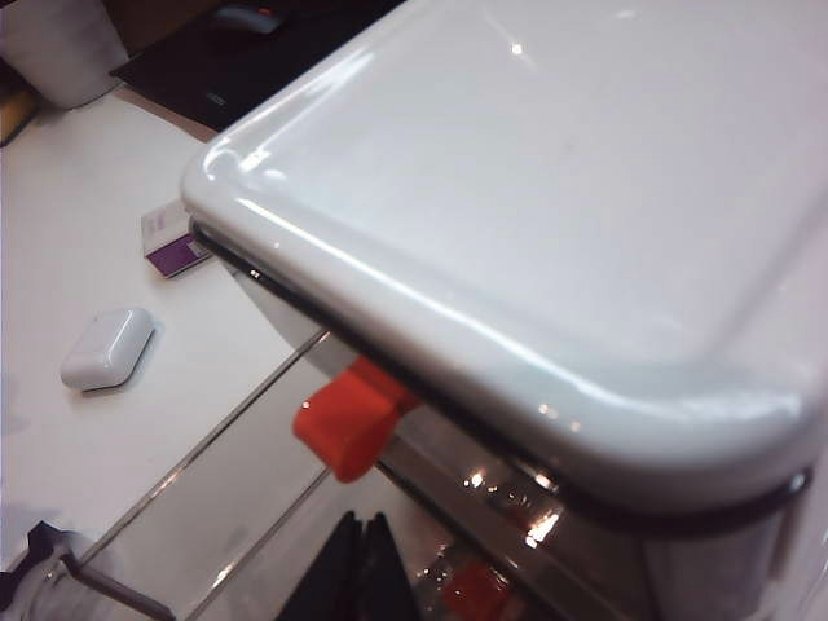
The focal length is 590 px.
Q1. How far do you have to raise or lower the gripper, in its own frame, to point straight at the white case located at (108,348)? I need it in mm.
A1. down: 117 millimeters

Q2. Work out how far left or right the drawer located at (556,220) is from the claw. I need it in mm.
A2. right: 27 millimeters

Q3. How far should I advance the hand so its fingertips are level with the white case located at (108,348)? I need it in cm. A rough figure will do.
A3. 21 centimeters

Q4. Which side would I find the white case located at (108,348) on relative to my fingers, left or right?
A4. left

